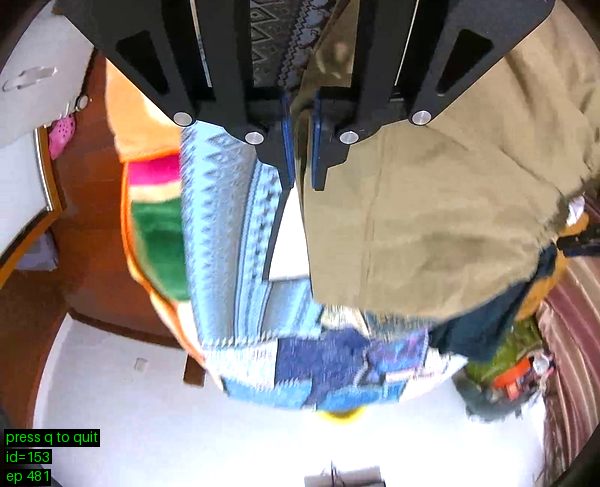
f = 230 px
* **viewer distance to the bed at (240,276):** 23.8 cm
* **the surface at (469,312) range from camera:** 34.9 cm
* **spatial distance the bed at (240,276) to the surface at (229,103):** 20.2 cm
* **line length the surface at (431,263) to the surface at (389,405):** 138.4 cm
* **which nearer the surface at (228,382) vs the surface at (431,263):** the surface at (431,263)
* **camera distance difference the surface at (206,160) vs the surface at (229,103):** 8.0 cm
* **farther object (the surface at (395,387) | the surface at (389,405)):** the surface at (389,405)
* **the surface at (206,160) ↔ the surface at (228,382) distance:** 47.7 cm
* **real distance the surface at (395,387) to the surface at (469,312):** 33.7 cm
